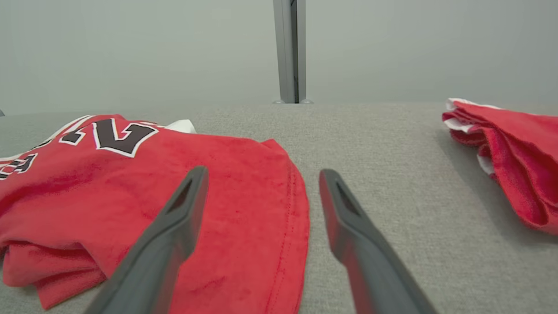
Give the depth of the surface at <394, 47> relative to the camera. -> Looking through the camera, the surface at <394, 47> is about 59.5 cm away.
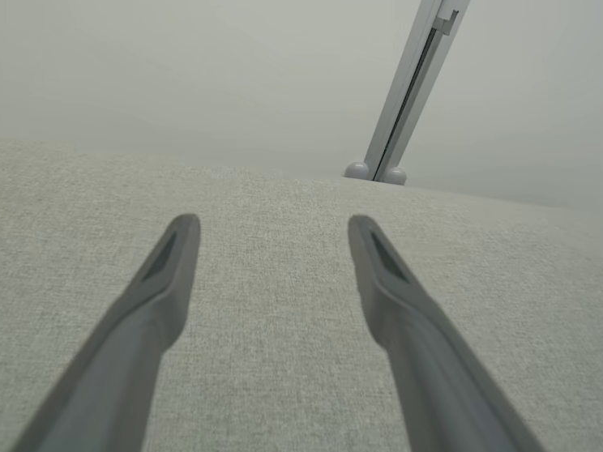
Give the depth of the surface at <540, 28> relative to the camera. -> Looking through the camera, the surface at <540, 28> is about 56.1 cm away.
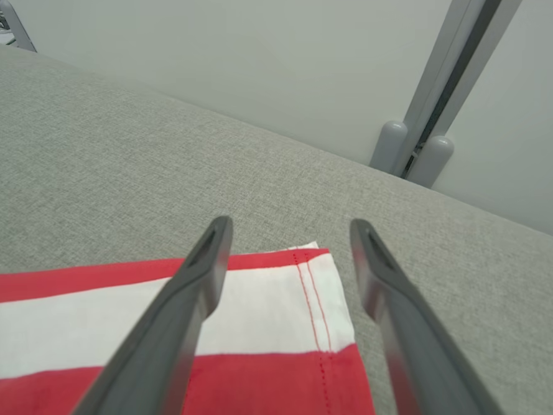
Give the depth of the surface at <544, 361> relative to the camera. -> Looking through the camera, the surface at <544, 361> is about 13.5 cm away.
